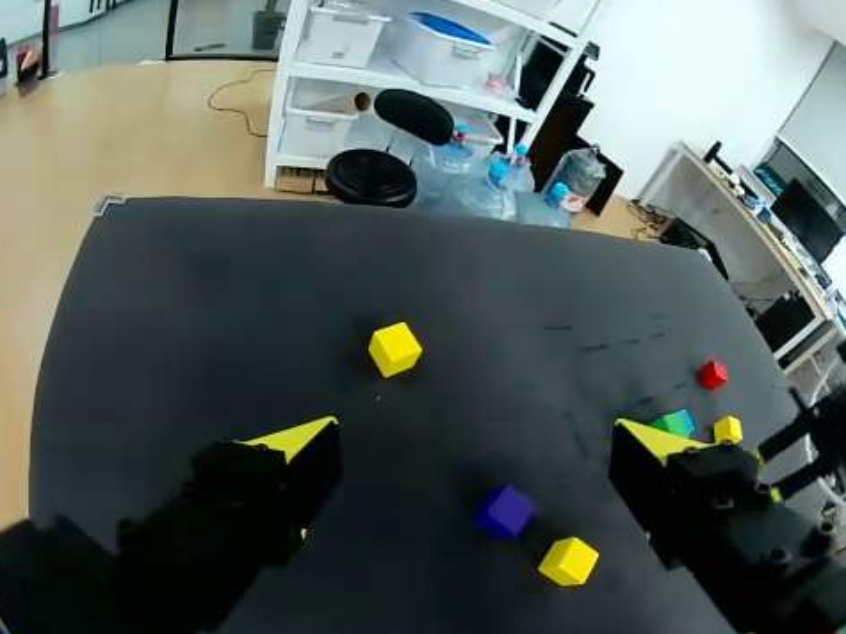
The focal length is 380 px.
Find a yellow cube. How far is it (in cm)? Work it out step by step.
Position in the image: (394, 348)
Endpoints: (384, 328), (405, 371)
Size in pixels = sqrt((405 - 384)^2 + (371 - 328)^2) = 48 px
True size ≈ 4.0 cm
Depth = focal length * true size / size in pixels = 380 * 4.0 / 48 = 31.7 cm
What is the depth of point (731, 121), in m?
2.168
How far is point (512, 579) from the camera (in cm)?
22.1
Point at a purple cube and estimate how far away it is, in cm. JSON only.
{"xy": [506, 512], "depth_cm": 23.3}
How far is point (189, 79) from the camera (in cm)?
175.6
